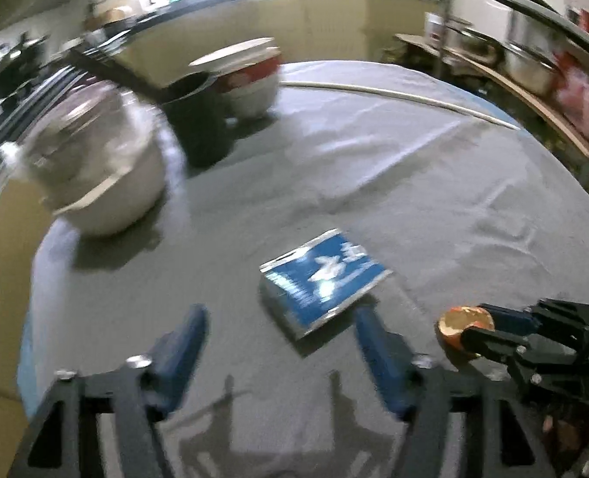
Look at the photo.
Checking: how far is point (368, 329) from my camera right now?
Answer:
0.099 metres
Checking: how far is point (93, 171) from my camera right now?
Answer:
0.196 metres
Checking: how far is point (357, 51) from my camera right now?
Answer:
1.165 metres
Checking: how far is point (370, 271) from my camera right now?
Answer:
0.181 metres
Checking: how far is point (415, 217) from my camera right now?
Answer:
0.244 metres
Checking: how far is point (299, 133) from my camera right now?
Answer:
0.332 metres
